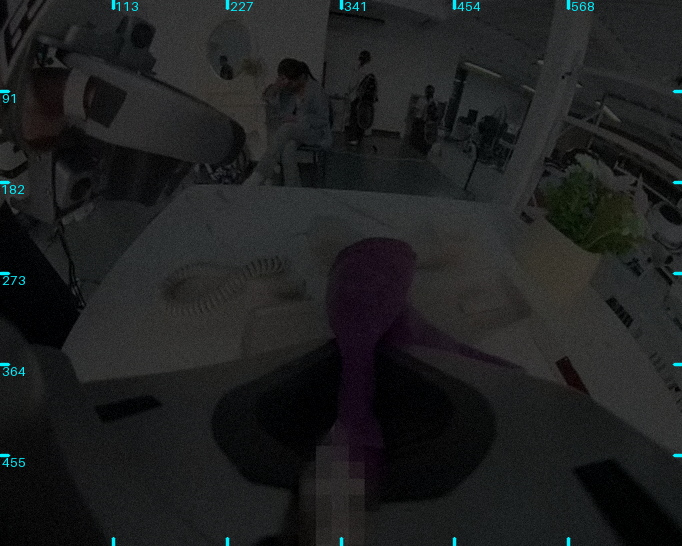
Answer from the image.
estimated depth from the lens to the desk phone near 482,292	14.4 centimeters
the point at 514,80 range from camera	283.0 centimeters
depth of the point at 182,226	26.4 centimeters
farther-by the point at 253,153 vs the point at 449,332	186.9 centimeters
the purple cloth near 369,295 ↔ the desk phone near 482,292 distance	10.3 centimeters
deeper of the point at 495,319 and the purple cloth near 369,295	the point at 495,319
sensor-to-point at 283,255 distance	24.8 centimeters
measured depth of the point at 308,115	138.2 centimeters
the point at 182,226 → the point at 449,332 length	33.6 centimeters
